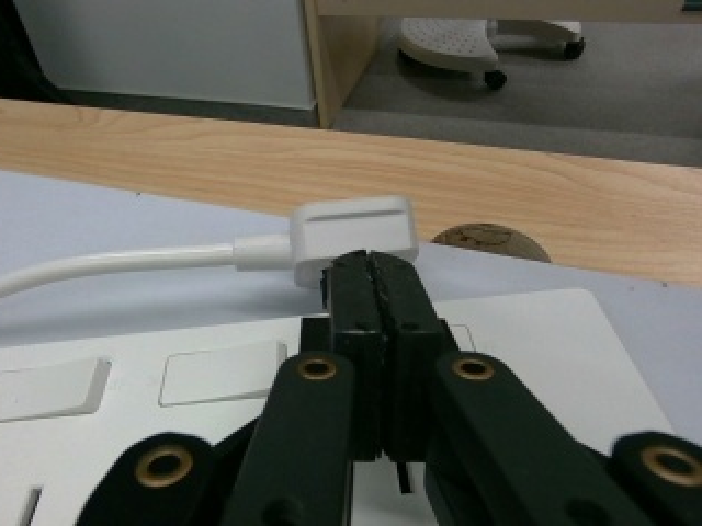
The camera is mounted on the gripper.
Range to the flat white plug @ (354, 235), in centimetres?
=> I'd say 13.1 centimeters.
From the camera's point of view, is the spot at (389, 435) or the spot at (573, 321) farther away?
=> Farther: the spot at (573, 321)
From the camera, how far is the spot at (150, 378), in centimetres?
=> 11.0 centimeters, roughly.
